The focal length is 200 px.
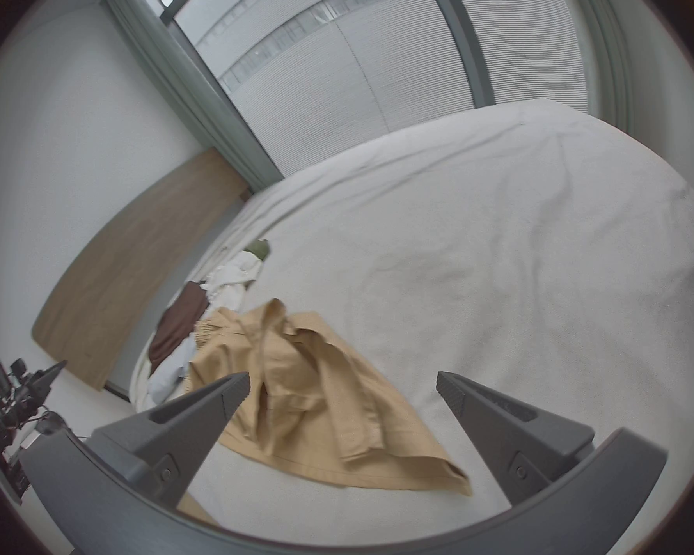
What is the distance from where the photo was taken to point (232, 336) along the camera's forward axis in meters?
0.25

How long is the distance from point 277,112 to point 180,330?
4.240 ft

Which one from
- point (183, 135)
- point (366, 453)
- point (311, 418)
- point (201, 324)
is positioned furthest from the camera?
point (183, 135)

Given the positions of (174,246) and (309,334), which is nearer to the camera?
(309,334)

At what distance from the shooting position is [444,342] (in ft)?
0.69

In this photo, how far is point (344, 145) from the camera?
3.621 ft

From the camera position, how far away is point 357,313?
0.29 metres

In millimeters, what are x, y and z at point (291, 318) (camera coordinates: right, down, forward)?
(-75, 56, 267)

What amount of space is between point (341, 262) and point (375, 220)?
12.5 cm

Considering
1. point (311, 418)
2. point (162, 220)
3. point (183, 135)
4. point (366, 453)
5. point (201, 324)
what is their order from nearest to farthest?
point (366, 453) < point (311, 418) < point (201, 324) < point (162, 220) < point (183, 135)

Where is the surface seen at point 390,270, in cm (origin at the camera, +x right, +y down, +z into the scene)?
(6.8, -1.0, 31.6)

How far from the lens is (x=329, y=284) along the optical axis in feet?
1.19

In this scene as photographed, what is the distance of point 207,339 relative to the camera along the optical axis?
0.31m

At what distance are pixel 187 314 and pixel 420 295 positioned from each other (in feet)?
1.99

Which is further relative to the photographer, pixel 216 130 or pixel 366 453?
pixel 216 130

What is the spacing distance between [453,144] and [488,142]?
110 mm

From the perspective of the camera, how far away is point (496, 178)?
333mm

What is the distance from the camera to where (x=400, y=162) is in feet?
1.88

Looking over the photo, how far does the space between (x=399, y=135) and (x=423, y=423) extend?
1.04 meters

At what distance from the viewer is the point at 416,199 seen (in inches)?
15.93

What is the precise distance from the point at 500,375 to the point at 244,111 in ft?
5.46

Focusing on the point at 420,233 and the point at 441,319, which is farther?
the point at 420,233

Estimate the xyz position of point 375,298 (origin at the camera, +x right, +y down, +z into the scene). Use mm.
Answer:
(42, 32, 296)
